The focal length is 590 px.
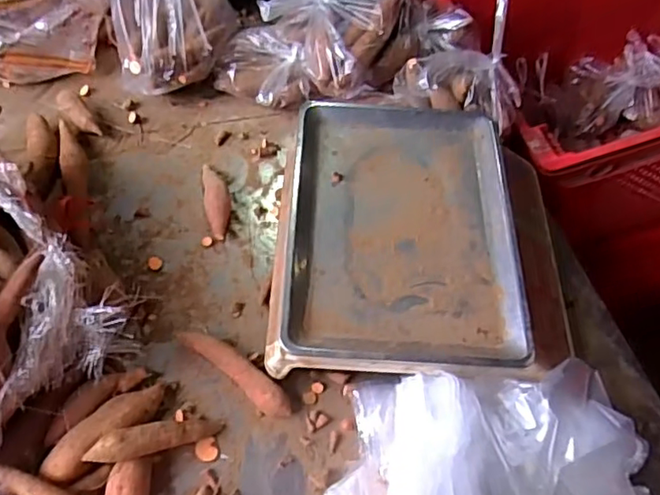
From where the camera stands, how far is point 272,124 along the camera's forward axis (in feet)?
2.751

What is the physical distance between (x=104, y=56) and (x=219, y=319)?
0.455m

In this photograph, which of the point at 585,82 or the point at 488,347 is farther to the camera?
the point at 585,82

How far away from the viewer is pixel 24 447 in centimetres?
55.4

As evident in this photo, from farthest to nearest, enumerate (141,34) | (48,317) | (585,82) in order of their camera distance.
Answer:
(585,82), (141,34), (48,317)

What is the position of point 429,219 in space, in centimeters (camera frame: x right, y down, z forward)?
(11.0, -3.1, 65.5)

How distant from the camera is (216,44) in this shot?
821 millimetres

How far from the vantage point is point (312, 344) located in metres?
0.561

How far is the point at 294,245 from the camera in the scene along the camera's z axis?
0.616 m

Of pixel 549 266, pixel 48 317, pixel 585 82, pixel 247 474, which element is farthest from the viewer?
pixel 585 82

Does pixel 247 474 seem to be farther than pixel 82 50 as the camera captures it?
No

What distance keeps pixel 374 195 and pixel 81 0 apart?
521mm

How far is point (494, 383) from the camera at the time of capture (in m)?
0.594

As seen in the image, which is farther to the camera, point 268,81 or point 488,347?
point 268,81

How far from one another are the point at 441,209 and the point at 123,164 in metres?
0.420

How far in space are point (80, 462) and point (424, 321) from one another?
35.0 centimetres

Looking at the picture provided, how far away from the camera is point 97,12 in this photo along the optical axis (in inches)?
33.60

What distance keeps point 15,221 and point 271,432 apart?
32.9cm

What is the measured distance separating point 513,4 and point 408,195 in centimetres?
53.6

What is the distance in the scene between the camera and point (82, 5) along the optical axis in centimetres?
83.4

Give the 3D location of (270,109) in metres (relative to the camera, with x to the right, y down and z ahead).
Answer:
(-0.085, -0.197, 0.851)

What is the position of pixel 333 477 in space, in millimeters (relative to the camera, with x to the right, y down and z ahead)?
(3, 224, 578)

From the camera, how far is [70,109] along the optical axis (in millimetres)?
798
